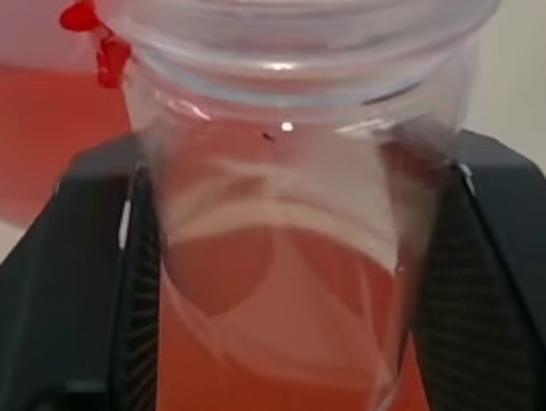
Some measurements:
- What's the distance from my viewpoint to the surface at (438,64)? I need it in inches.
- approx. 2.6 inches
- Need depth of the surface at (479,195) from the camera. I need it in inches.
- approx. 2.9 inches
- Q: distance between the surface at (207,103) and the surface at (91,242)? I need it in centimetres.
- approx. 1.6 centimetres
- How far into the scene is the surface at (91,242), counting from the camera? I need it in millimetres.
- approx. 69 millimetres
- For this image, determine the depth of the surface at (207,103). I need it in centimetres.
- approx. 6.9 centimetres
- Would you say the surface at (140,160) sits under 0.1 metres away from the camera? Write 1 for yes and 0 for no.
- 1
